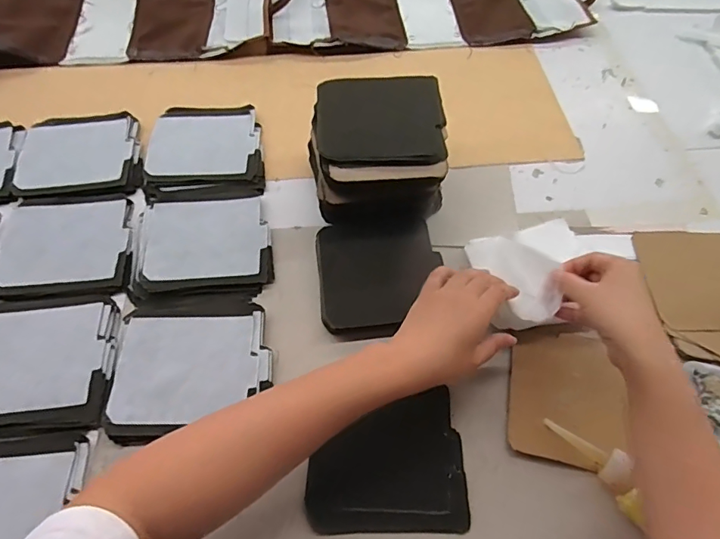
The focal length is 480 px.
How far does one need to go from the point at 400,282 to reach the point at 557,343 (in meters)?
0.176

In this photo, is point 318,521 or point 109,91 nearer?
point 318,521

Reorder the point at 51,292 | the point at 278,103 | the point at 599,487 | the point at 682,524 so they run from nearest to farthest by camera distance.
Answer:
1. the point at 682,524
2. the point at 599,487
3. the point at 51,292
4. the point at 278,103

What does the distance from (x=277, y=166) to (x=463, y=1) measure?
458 millimetres

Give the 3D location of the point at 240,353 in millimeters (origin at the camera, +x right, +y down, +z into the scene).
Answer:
(-118, 82, 476)

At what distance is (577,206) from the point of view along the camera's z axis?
0.592 meters

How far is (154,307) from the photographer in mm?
510

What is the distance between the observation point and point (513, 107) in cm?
67.9

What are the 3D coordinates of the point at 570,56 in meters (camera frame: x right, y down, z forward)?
(0.332, -0.337, 0.741)

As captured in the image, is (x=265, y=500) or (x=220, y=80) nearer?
(x=265, y=500)

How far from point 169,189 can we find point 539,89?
1.771 ft

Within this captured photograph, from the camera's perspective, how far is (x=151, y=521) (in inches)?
11.94

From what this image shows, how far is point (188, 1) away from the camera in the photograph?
0.771 metres

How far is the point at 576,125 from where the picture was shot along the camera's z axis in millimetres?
664

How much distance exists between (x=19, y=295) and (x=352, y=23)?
59.5 cm

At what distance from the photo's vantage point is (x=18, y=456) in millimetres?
431

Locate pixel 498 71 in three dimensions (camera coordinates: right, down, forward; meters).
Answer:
(0.212, -0.303, 0.720)

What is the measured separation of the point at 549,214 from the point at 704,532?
36.3 cm

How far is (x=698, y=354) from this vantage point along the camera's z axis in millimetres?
486

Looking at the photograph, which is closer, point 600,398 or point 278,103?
point 600,398

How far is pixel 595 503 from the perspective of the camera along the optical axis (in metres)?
0.409

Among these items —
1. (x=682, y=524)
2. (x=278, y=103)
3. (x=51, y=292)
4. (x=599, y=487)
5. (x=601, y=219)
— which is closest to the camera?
(x=682, y=524)

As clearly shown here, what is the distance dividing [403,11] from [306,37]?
172 millimetres
